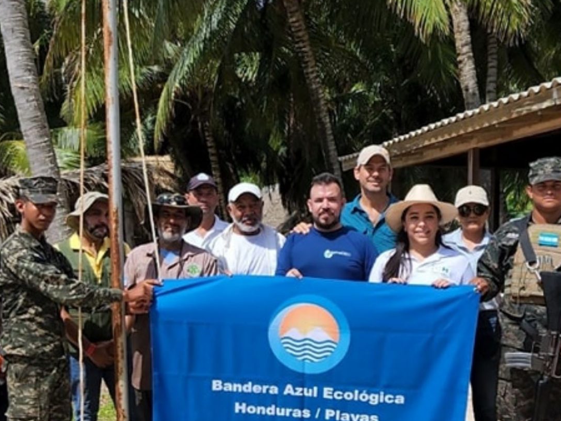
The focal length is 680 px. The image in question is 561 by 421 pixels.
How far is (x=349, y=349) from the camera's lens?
147 inches

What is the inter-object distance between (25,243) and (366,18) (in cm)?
1079

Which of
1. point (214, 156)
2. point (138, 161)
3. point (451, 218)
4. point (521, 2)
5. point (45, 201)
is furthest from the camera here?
point (214, 156)

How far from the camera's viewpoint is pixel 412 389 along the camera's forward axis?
3716 millimetres

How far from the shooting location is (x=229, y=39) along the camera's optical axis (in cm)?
1347

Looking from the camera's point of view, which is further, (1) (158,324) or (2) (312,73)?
(2) (312,73)

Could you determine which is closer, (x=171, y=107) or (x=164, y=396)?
(x=164, y=396)

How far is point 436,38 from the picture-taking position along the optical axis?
44.9 ft

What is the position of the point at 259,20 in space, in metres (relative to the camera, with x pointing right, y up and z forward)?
(-0.43, 3.74, 13.75)

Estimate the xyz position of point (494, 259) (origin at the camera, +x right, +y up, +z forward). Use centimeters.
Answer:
(116, -27, 375)

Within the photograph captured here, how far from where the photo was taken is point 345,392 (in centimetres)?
373

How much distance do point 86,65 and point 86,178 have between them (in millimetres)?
2179

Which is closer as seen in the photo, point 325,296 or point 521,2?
point 325,296

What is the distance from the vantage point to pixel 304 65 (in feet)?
39.5

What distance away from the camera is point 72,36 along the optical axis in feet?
33.3

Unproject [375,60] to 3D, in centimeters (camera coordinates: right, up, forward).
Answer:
(220, 344, 1618)

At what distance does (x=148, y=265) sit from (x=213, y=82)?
11.8m

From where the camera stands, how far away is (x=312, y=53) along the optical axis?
480 inches

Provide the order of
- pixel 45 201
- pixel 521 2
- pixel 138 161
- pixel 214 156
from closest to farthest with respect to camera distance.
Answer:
pixel 45 201 < pixel 521 2 < pixel 138 161 < pixel 214 156

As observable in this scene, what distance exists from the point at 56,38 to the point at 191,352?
306 inches

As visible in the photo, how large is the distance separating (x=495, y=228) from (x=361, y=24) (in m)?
4.67

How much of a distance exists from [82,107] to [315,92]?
359 inches

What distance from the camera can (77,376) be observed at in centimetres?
403
